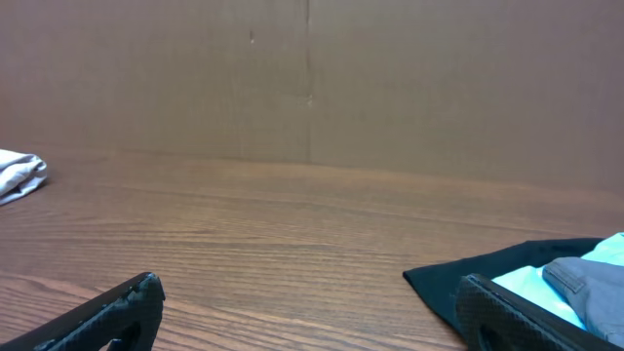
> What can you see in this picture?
Two dark gripper jaws reach over a mostly bare brown wood-grain table, with dark, turquoise and grey-blue fabric on the right, a bit of pale cloth on the left, and a plain brown panel behind.
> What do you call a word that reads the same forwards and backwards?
It is called a palindrome, and "level" is one example.
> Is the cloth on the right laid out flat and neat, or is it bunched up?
It looks loosely piled, with layers overlapping one another.
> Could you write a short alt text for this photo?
A wooden tabletop with pieces of fabric at its left and right edges, seen between two dark gripper fingers.
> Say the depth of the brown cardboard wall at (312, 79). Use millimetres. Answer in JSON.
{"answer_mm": 572}
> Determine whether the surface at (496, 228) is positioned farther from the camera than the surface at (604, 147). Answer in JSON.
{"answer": false}
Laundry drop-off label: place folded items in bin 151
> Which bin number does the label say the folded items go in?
Bin 151
